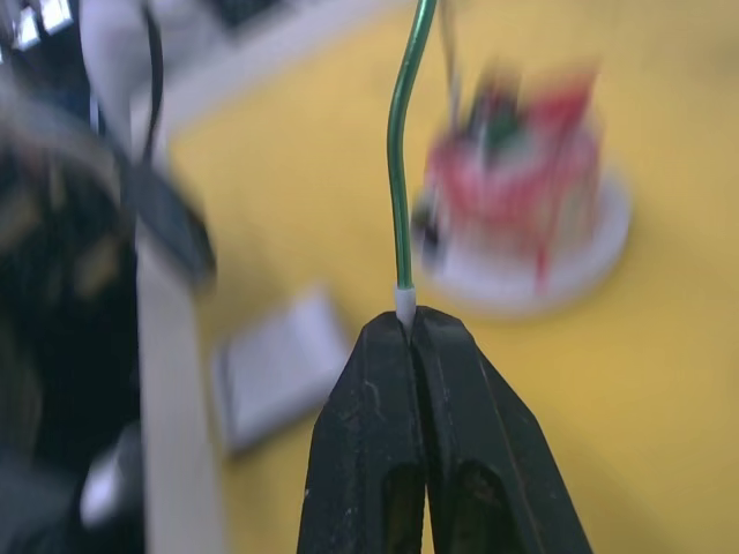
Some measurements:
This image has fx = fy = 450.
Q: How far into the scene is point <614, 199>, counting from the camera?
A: About 237 mm from the camera.
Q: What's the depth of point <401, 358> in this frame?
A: Around 74 mm.
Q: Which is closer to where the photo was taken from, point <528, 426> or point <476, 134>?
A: Point <528, 426> is nearer the lens.
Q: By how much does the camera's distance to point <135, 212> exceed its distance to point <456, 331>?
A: Approximately 77 mm.
